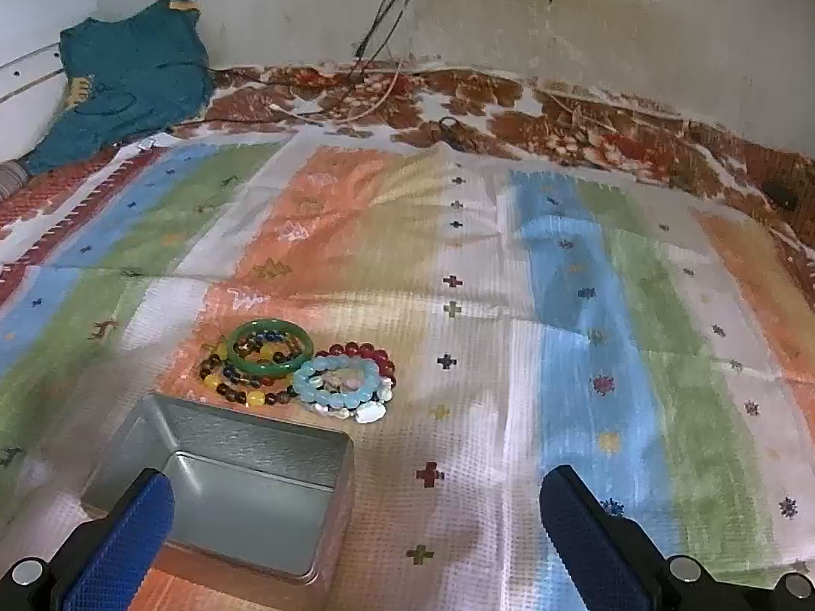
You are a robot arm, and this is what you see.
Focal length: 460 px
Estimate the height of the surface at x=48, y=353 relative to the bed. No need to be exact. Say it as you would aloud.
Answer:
zero centimetres
